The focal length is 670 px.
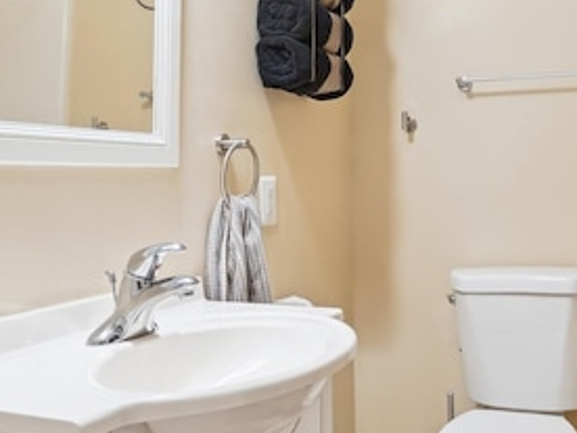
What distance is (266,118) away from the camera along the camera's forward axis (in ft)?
5.92

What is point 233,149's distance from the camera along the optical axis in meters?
1.60

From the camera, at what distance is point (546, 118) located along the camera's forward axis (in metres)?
1.97

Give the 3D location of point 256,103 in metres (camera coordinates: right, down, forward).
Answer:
(-0.08, -0.30, 1.76)

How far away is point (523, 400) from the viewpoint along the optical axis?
1.84 metres

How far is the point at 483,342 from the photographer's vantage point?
6.18ft

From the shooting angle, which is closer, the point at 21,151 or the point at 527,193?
the point at 21,151

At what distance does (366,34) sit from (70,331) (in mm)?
1453

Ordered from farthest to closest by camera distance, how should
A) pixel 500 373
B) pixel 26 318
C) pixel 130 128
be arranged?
pixel 500 373
pixel 130 128
pixel 26 318

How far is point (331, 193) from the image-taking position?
214cm

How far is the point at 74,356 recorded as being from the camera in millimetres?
1064

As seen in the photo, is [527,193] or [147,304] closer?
[147,304]

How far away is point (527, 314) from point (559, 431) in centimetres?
33

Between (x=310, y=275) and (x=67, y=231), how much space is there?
0.93 metres

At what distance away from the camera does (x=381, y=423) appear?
226 centimetres

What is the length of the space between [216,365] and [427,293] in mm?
1099

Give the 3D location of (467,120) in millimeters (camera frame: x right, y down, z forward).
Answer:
(576, -308, 2083)

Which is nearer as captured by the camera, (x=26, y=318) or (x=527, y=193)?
(x=26, y=318)

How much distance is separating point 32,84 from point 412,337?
4.85 feet

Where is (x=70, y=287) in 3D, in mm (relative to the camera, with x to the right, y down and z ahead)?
(-372, 121, 1219)

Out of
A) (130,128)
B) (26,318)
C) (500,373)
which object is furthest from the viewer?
(500,373)

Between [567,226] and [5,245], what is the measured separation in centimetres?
154

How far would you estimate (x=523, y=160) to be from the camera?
2.00m
